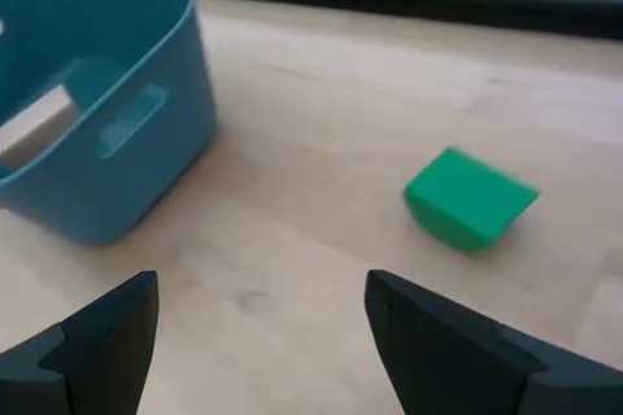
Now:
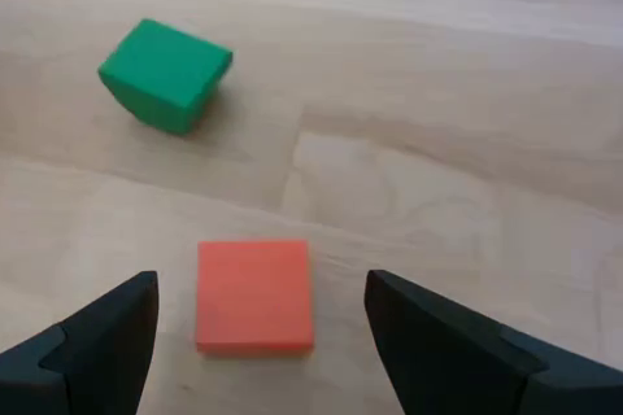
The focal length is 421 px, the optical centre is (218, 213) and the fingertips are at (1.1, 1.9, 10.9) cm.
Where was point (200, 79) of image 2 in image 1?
[504, 213]
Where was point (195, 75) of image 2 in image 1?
[498, 209]
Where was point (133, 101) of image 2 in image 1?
[429, 219]
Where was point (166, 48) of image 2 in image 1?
[471, 179]
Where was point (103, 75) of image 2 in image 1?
[407, 194]
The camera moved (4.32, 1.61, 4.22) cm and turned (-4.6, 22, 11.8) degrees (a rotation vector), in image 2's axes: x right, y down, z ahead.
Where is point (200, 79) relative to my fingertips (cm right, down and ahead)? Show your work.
Match in image 1: (504, 213)
Lens distortion: small
Without the rotation = (504, 213) rotated by (4.6, -22, -11.8) degrees = (303, 147)
Shift in x = 303 − 200 = 103 px
Pixels from centre = 303 − 218 = 85 px
Depth = (focal length × move right − pixels from centre × move ahead) / shift = (421 × 4.32 − 85 × 4.22) / 103 = (1818.72 − 358.7) / 103 = 1460.02 / 103 = 14.2 cm
Right of the camera = (x − centre x) × depth / focal length = (200 − 218) × 14.2 / 421 = -0.6 cm
Down from the camera = (y − centre y) × depth / focal length = (79 − 213) × 14.2 / 421 = -4.5 cm
Offset = (right, down, depth) − fingertips = (-0.6, -4.5, 14.2) − (1.1, 1.9, 10.9) = (-1.7, -6.4, 3.3) cm
Would the fingertips close on that exact spot? no
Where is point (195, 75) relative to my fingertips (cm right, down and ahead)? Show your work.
Match in image 1: (498, 209)
Lens distortion: small
Without the rotation = (498, 209) rotated by (4.6, -22, -11.8) degrees = (298, 144)
Shift in x = 298 − 195 = 103 px
Pixels from centre = 298 − 218 = 80 px
Depth = (focal length × move right − pixels from centre × move ahead) / shift = (421 × 4.32 − 80 × 4.22) / 103 = (1818.72 − 337.6) / 103 = 1481.12 / 103 = 14.4 cm
Right of the camera = (x − centre x) × depth / focal length = (195 − 218) × 14.4 / 421 = -0.8 cm
Down from the camera = (y − centre y) × depth / focal length = (75 − 213) × 14.4 / 421 = -4.7 cm
Offset = (right, down, depth) − fingertips = (-0.8, -4.7, 14.4) − (1.1, 1.9, 10.9) = (-1.9, -6.6, 3.5) cm
Would the fingertips close on that exact spot? no
